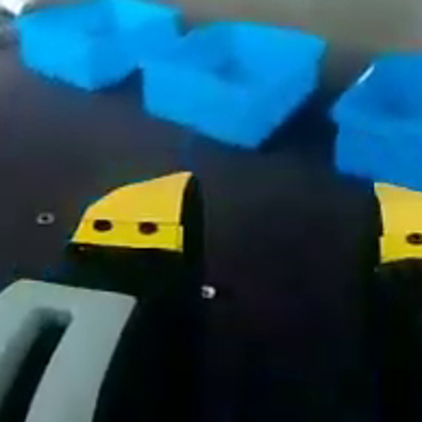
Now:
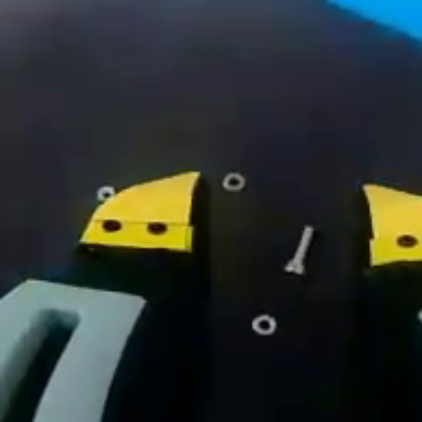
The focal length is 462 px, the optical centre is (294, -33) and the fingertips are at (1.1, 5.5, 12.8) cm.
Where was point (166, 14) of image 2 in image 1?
[21, 118]
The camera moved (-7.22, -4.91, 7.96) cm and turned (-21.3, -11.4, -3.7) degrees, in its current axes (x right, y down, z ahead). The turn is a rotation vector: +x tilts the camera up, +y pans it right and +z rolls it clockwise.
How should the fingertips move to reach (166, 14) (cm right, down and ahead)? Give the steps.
Same point in image 1: (21, 118)
Lens distortion: too large to triangulate
Estimated depth ≈ 29.6 cm
Right of the camera ≈ -8.4 cm
Down from the camera ≈ 3.1 cm
From the fingertips = (right, down, depth) − fingertips = (-8.4, 3.1, 29.6) − (1.1, 5.5, 12.8) = (-9.5, -2.4, 16.8) cm
If I closed now, would that point be between the fingertips? no
